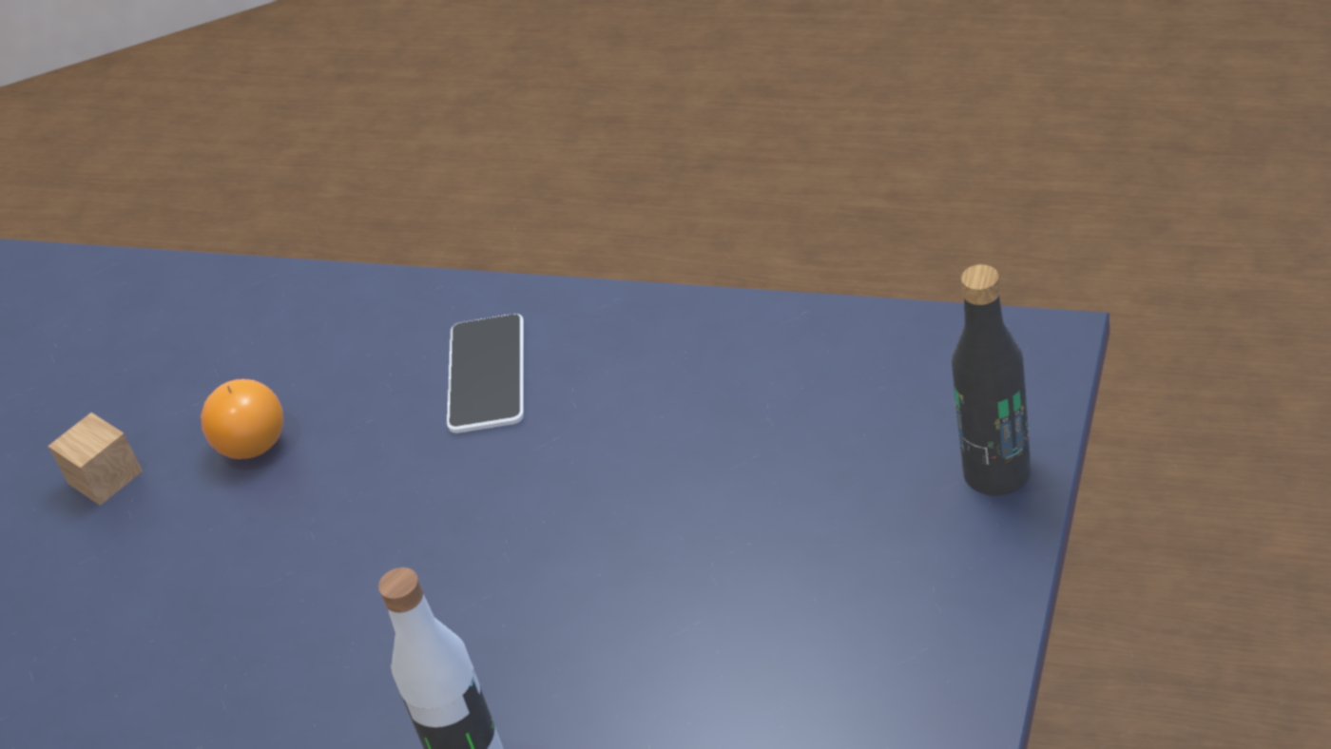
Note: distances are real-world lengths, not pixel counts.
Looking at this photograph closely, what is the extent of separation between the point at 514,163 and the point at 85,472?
1572mm

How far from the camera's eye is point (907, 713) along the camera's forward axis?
166.8cm

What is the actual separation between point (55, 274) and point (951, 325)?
39.28 inches

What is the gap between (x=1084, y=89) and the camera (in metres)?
3.336

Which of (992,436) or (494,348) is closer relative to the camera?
(992,436)

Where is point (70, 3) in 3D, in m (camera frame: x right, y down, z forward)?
(-1.104, -0.689, 3.840)

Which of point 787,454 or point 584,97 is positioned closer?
point 787,454

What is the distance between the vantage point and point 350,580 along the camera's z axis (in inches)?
73.94

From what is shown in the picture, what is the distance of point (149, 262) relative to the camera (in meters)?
2.274

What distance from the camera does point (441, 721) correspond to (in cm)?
161.7

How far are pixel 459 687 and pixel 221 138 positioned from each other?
2243 mm

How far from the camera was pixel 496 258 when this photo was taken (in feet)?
10.768

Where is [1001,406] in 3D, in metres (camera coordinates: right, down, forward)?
(0.283, 0.027, 1.744)

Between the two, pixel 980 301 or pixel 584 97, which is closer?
pixel 980 301

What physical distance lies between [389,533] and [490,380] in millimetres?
201

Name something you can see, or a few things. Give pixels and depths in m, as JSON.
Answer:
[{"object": "phone", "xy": [486, 374], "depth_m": 2.036}, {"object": "cube", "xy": [95, 458], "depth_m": 1.980}]

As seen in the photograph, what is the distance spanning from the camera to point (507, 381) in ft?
6.635

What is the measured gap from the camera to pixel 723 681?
172.2 cm
